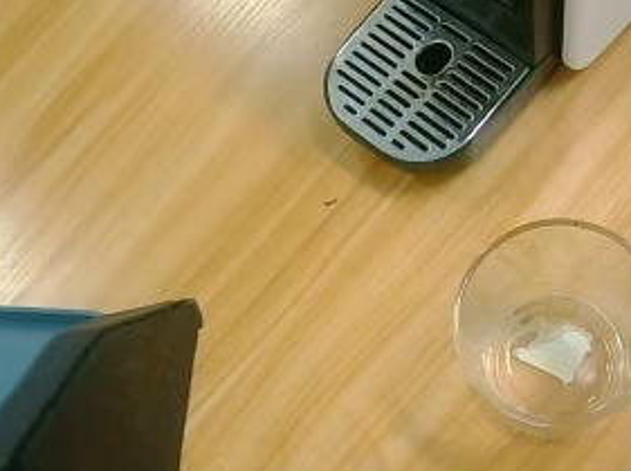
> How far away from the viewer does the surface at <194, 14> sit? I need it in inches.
16.4 in.
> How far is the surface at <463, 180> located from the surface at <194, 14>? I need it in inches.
Roughly 7.3 in in a straight line.
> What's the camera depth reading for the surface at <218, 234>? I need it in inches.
14.2 in from the camera.
